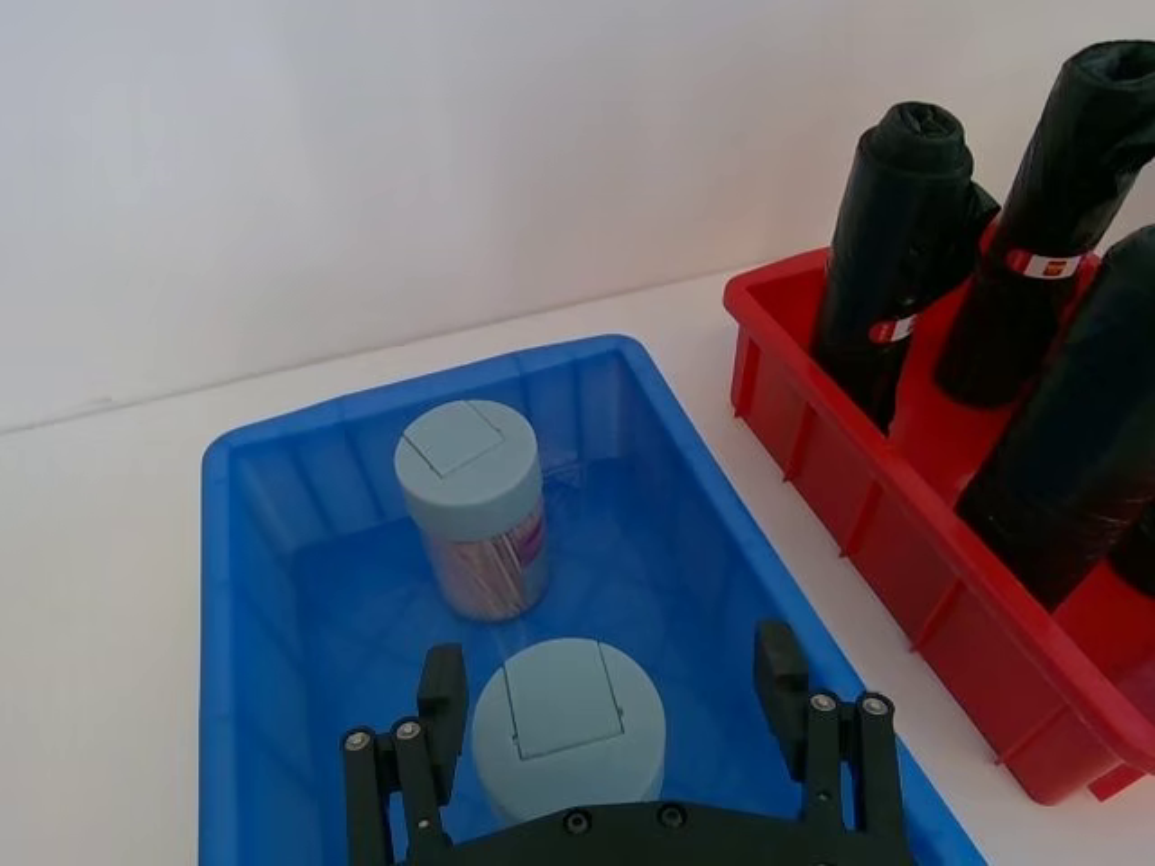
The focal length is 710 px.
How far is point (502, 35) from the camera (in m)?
0.318
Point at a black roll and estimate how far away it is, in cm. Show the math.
Position in the image: (1092, 139)
Edges: (1007, 201), (1100, 240)
Size in pixels = sqrt((1100 - 1007)^2 + (240 - 201)^2) = 101 px
Physical size ≈ 3.8 cm
Distance = focal length * physical size / size in pixels = 710 * 3.8 / 101 = 26.7 cm
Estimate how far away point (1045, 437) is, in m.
0.204
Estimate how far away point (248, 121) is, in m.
0.306
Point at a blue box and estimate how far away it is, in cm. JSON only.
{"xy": [322, 614], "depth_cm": 28.7}
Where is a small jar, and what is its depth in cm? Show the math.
Position in the image: (466, 468)
Edges: (421, 530), (541, 490)
Size in pixels = sqrt((541 - 421)^2 + (530 - 490)^2) = 126 px
Physical size ≈ 4.2 cm
Distance = focal length * physical size / size in pixels = 710 * 4.2 / 126 = 23.7 cm
